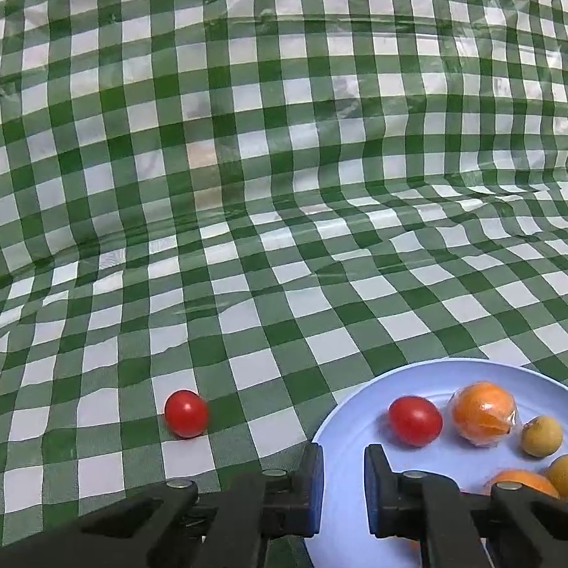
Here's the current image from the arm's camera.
### Can you estimate how wide the red cherry tomato at (414,418) actually is?
2.8cm

### Can you measure the red cherry tomato at (414,418) to the plate at (345,545)?
8.3cm

